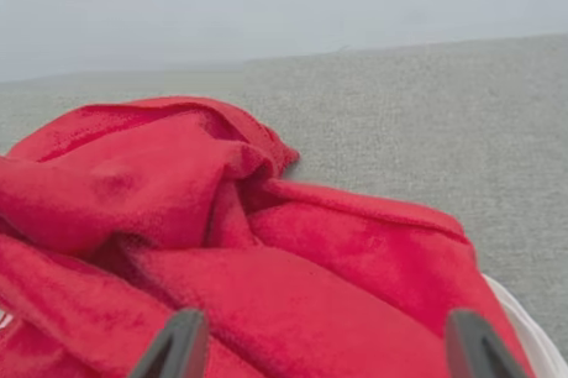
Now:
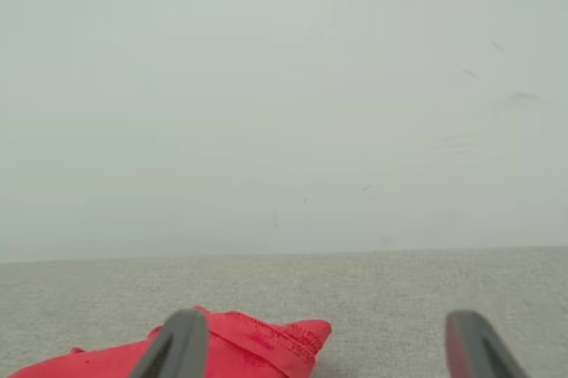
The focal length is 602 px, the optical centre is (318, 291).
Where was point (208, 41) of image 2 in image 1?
out of view
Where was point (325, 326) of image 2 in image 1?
[251, 115]
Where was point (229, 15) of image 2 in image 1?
out of view
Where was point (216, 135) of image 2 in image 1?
out of view
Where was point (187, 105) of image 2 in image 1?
out of view
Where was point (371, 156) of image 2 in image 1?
out of view
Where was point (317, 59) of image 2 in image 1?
out of view
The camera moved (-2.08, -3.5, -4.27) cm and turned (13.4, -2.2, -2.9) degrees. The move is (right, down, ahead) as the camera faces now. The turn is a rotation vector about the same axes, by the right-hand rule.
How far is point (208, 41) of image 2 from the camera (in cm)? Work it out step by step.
In image 1: out of view, so can't triangulate
Depth ~ 60.7 cm
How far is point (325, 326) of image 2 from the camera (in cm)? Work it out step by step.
In image 1: (251, 115)
Lens distortion: small
Without the rotation = (251, 115) rotated by (-13.4, 2.2, 2.9) degrees = (282, 258)
Parallax in y = 258 - 326 = -68 px
Pixels from centre = 258 - 291 = -33 px
Depth = (focal length * move down - pixels from centre * move ahead) / parallax = (602 * (-3.5) - (-33) * (-4.27)) / (-68) = (-2107 - 140.91) / (-68) = -2247.91 / (-68) = 33.1 cm
